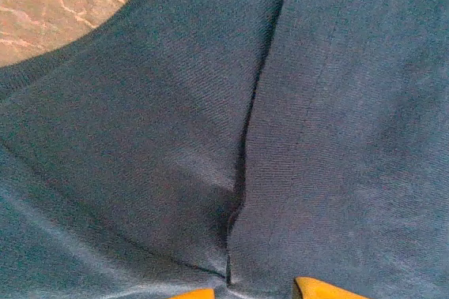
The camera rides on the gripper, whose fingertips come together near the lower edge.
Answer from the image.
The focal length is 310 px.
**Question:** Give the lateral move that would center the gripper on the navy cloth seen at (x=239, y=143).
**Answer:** left by 0.5 cm

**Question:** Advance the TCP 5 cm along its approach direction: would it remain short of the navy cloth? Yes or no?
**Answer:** no

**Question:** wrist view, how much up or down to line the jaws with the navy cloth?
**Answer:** up by 3.5 cm

